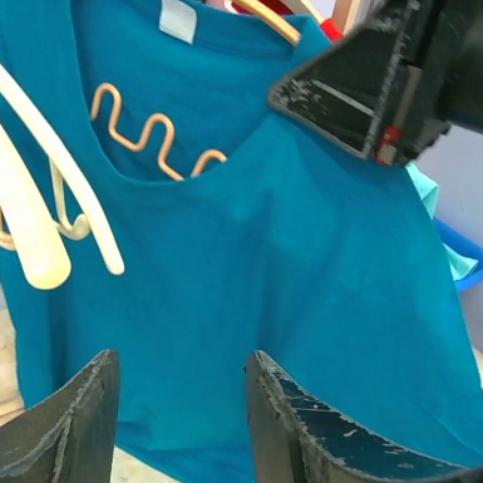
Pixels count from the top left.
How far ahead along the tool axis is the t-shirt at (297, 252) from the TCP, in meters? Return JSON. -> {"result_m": 0.143}
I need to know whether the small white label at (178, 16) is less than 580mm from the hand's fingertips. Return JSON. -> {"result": true}
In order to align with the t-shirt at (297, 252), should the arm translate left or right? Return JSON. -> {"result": "right"}
